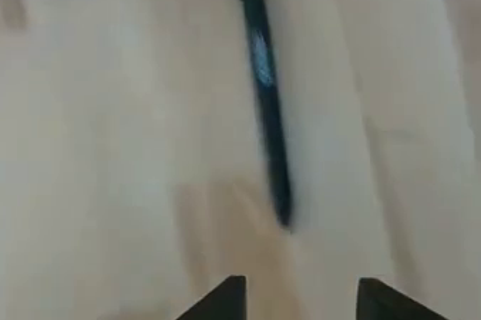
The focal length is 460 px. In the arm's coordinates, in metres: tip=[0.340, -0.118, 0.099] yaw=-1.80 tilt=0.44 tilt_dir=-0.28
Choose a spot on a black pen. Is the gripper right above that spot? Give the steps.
Black pen: at (261, 57)
Where the gripper would land: (279, 281)
Offset right in the image ~ -0.008 m
Offset up in the image ~ 0.094 m
Image right, in the arm's axes = (cos(yaw), sin(yaw)) = (cos(-1.80), sin(-1.80)) = (-0.227, -0.974)
Image up, in the arm's axes = (-sin(yaw), cos(yaw)) = (0.974, -0.227)
Move = offset right * image right + offset up * image up = -0.008 * (-0.227, -0.974) + 0.094 * (0.974, -0.227) = (0.093, -0.014) m
New position = tip + move = (0.340, -0.118) + (0.093, -0.014) = (0.433, -0.132) m
Length of the move = sqrt(0.093**2 + (-0.014)**2) = 0.094 m
Lined up (within 0.02 m)? 0.094 >= 0.02, so no
